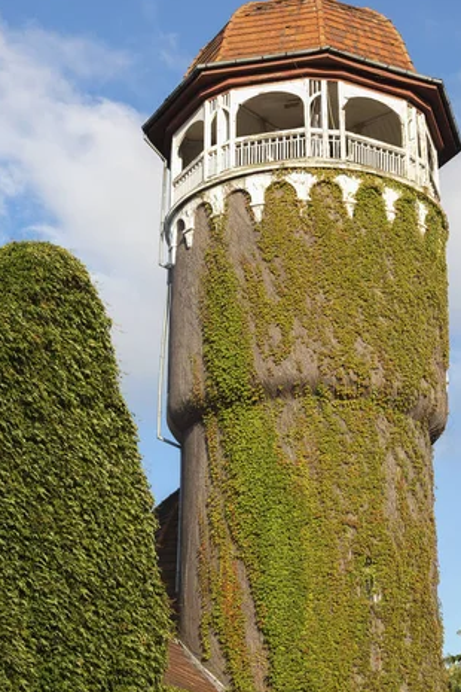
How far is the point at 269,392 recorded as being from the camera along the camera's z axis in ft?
66.5

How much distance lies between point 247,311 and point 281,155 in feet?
10.2

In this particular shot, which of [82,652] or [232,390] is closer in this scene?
[82,652]

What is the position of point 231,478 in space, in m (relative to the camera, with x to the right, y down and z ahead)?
(0.01, 2.12, 20.20)

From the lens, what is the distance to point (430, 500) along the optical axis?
2091cm

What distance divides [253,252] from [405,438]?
4.00 m

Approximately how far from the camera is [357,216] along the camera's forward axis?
21.3 m

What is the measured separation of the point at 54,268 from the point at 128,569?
3434mm

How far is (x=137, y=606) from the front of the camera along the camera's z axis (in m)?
14.0

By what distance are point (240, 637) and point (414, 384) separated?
4971mm

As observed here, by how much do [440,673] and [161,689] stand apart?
7.10 meters

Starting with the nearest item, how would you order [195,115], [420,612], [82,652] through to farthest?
[82,652] < [420,612] < [195,115]

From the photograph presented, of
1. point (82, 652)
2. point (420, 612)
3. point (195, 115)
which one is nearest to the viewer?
point (82, 652)

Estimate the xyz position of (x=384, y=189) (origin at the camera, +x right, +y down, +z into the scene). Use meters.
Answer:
(2.66, -2.70, 21.67)

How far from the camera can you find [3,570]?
12487mm

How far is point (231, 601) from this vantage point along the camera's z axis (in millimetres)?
19503

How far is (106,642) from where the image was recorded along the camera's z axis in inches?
531

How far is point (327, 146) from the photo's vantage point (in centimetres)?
2188

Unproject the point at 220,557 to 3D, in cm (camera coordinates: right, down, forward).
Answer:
(-15, 332, 1988)

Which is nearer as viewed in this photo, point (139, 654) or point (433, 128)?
point (139, 654)

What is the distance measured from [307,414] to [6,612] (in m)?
8.48

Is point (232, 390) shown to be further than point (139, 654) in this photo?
Yes

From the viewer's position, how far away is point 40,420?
13477 mm
